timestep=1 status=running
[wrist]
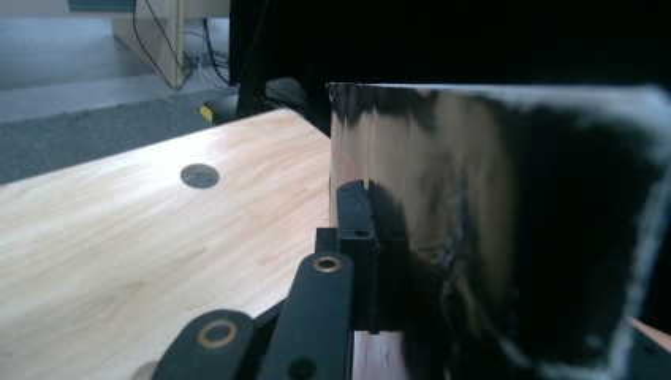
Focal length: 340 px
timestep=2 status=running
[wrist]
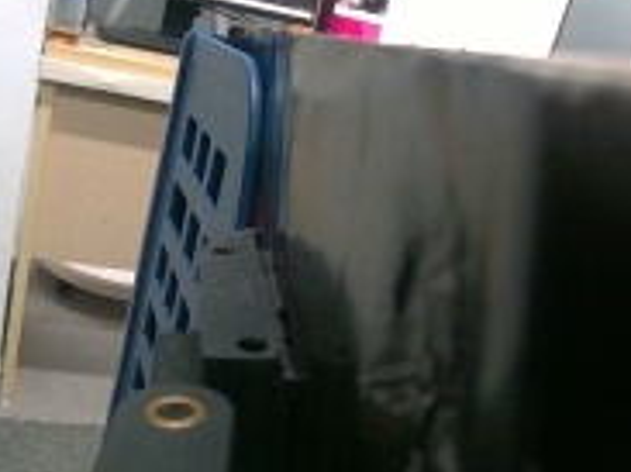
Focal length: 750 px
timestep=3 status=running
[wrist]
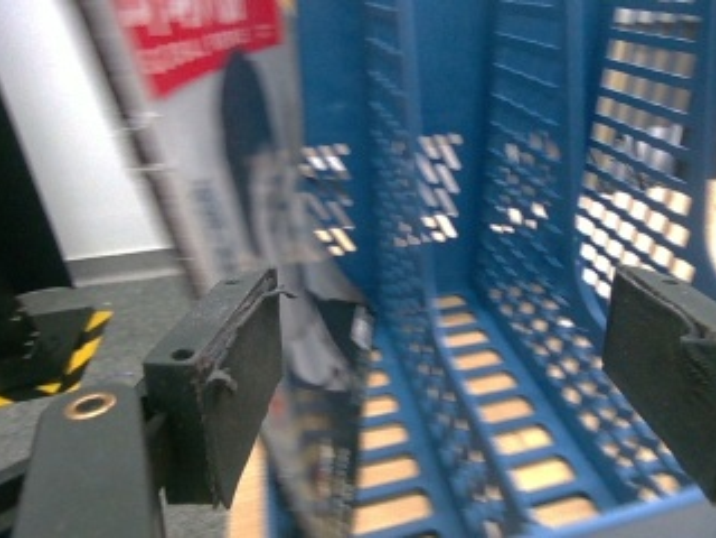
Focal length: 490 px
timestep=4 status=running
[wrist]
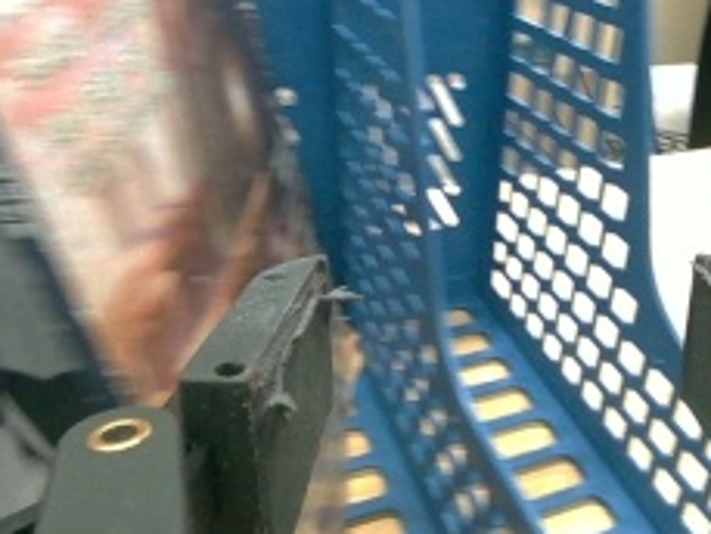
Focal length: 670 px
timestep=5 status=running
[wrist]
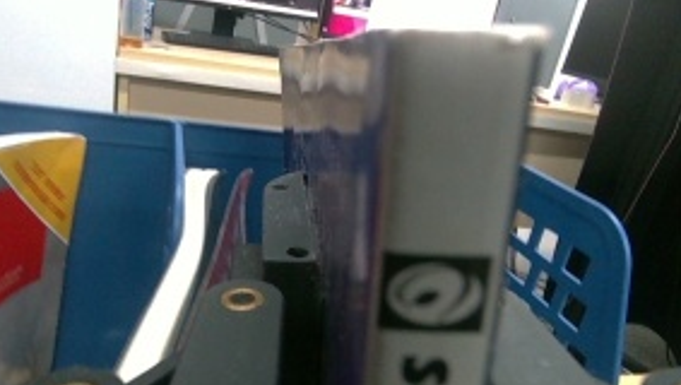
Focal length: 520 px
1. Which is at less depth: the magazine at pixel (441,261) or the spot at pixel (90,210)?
the magazine at pixel (441,261)
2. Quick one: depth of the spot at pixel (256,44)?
around 67.5 in
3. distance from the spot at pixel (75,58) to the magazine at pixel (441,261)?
around 54.3 in
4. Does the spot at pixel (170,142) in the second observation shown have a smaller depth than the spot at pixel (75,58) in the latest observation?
yes
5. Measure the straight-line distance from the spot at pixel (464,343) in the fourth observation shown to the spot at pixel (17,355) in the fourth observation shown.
around 8.2 in
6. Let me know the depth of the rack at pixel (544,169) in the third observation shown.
around 10.6 in
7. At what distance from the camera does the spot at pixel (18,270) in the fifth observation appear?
around 7.6 in
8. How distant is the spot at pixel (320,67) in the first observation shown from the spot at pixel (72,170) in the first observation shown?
around 53.2 in
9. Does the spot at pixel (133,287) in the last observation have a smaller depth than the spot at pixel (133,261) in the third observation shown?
yes
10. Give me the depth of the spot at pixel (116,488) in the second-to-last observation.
around 2.5 in
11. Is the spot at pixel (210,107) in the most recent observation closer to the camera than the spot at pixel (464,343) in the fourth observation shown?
no
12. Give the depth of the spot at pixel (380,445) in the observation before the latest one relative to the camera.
around 11.9 in
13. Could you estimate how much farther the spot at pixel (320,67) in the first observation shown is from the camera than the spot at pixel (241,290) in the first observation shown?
around 49.2 in
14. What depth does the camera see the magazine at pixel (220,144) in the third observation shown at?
around 7.0 in
